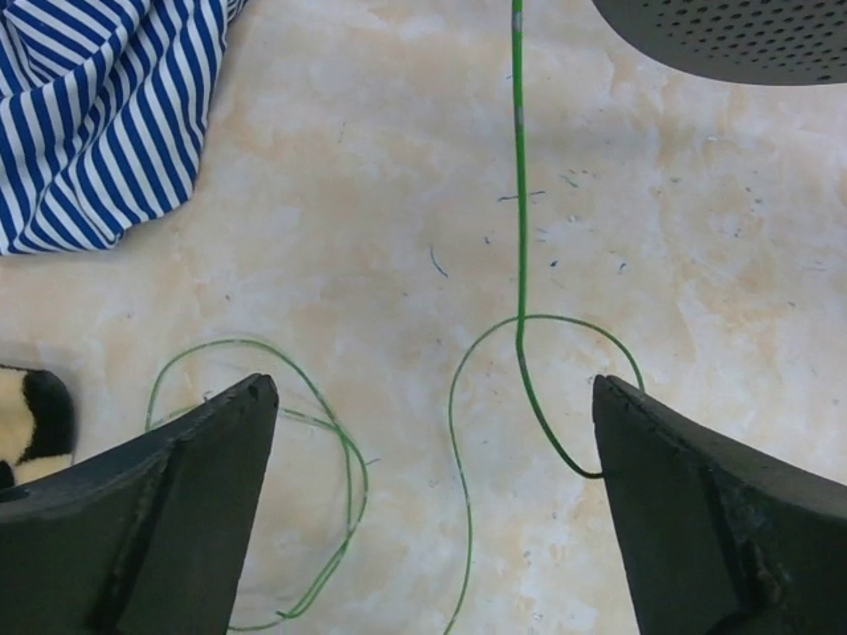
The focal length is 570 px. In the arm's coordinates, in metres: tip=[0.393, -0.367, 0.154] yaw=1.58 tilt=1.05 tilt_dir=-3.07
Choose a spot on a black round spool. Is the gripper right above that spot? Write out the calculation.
Black round spool: pixel (776, 42)
Going straight down, the gripper lands at: (461, 405)
Error right in the image ≈ 0.089 m
Error up in the image ≈ 0.086 m
Image right, in the arm's axes = (cos(yaw), sin(yaw)) = (cos(1.58), sin(1.58)) = (-0.009, 1.000)
Image up, in the arm's axes = (-sin(yaw), cos(yaw)) = (-1.000, -0.009)
Move = error right × image right + error up × image up = 0.089 × (-0.009, 1.000) + 0.086 × (-1.000, -0.009) = (-0.087, 0.088) m
New position = tip + move = (0.393, -0.367) + (-0.087, 0.088) = (0.306, -0.279) m
Distance to move = √((-0.087)² + 0.088²) = 0.124 m
Lined up (within 0.02 m)? 0.124 ≥ 0.02, so no
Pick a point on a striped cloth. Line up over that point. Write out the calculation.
Striped cloth: pixel (46, 93)
Going straight down, the gripper lands at: (461, 405)
Error right in the image ≈ -0.185 m
Error up in the image ≈ 0.139 m
Image right, in the arm's axes = (cos(yaw), sin(yaw)) = (cos(1.58), sin(1.58)) = (-0.009, 1.000)
Image up, in the arm's axes = (-sin(yaw), cos(yaw)) = (-1.000, -0.009)
Move = error right × image right + error up × image up = -0.185 × (-0.009, 1.000) + 0.139 × (-1.000, -0.009) = (-0.137, -0.186) m
New position = tip + move = (0.393, -0.367) + (-0.137, -0.186) = (0.256, -0.553) m
Distance to move = √((-0.137)² + (-0.186)²) = 0.231 m
Lined up to begin with (within 0.02 m)? 0.231 ≥ 0.02, so no
